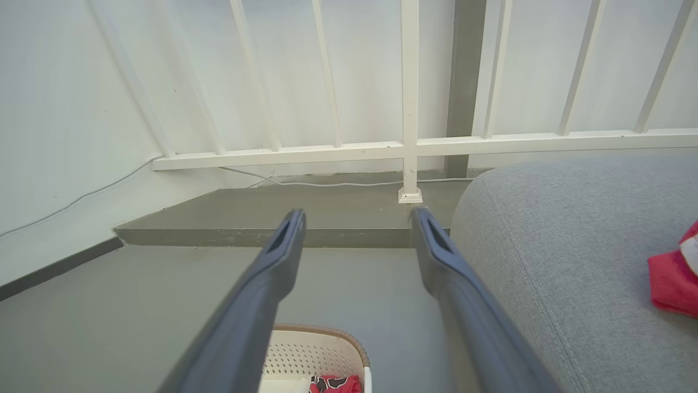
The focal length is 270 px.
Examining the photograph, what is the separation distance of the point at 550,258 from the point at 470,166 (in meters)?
0.705

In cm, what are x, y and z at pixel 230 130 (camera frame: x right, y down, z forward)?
(-44.3, -24.7, 100.4)

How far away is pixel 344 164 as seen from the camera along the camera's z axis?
103.0 centimetres

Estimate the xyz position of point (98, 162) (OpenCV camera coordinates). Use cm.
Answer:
(-75.1, -10.2, 77.6)

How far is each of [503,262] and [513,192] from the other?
0.112 m

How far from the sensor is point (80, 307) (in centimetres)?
70.3

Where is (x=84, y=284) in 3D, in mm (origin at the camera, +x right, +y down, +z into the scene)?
(-801, 266, 778)

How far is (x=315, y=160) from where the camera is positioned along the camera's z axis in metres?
0.777

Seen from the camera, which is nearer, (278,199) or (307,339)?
(307,339)

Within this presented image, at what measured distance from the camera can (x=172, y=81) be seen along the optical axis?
2.672 ft

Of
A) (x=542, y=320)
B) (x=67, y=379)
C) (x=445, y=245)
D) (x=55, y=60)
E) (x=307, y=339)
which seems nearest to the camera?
(x=445, y=245)

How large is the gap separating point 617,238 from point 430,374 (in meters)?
0.376

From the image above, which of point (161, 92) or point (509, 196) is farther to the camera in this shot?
point (161, 92)

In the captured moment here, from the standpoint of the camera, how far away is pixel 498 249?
1.058 ft

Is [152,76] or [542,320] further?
[152,76]

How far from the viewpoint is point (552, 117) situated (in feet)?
2.702

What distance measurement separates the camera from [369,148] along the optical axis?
2.410 feet

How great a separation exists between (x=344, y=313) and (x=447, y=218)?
14.08 inches

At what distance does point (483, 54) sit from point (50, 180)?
1.272 meters

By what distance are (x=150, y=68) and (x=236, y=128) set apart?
31.8 centimetres

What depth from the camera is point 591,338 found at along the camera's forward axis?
0.663ft

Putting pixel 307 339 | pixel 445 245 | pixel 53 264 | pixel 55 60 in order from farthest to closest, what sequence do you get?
1. pixel 53 264
2. pixel 55 60
3. pixel 307 339
4. pixel 445 245

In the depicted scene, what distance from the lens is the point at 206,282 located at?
731 millimetres
